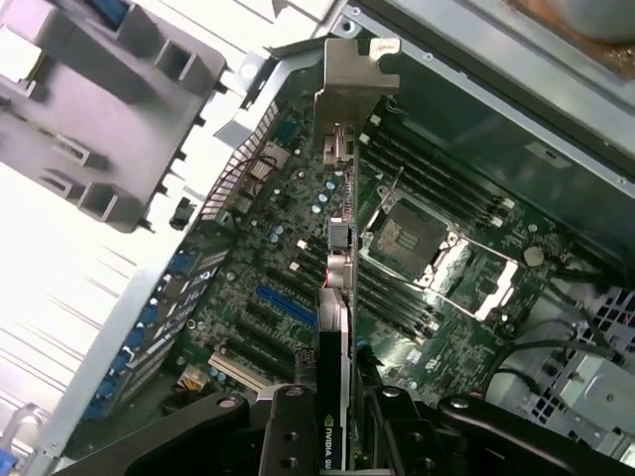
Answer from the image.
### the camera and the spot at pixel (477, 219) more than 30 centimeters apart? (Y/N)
Y

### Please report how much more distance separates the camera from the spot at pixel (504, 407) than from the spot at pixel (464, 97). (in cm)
16.5

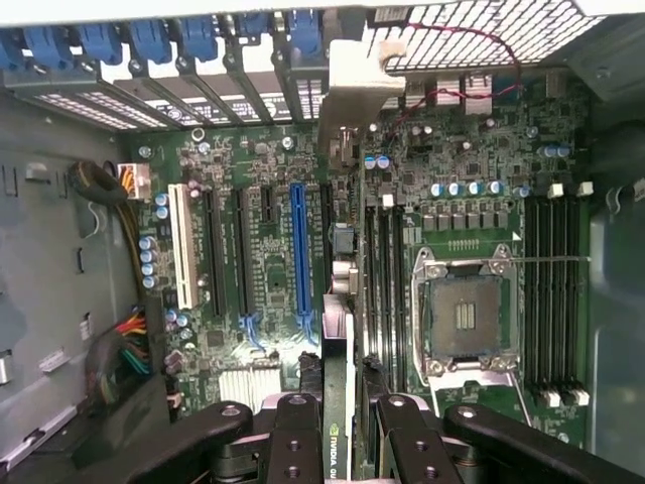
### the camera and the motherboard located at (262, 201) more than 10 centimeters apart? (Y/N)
Y

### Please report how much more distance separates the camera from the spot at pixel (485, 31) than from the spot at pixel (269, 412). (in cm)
6.0

